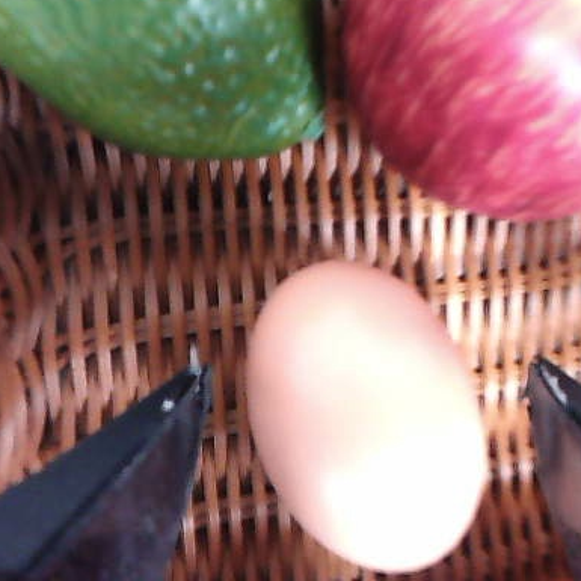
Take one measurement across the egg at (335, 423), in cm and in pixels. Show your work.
Real size: about 4.2 cm
Edge pixels: (255, 442), (475, 392)
Apparent size = sqrt((475 - 255)^2 + (442 - 392)^2) = 226 px
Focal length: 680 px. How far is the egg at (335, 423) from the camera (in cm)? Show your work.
Depth = focal length * real size / apparent size = 680 * 4.2 / 226 = 12.6 cm
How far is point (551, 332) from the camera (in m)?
0.17
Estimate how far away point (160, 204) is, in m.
0.15
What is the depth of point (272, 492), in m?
0.16
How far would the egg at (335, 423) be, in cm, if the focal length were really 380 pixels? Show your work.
Depth = focal length * real size / apparent size = 380 * 4.2 / 226 = 7.1 cm
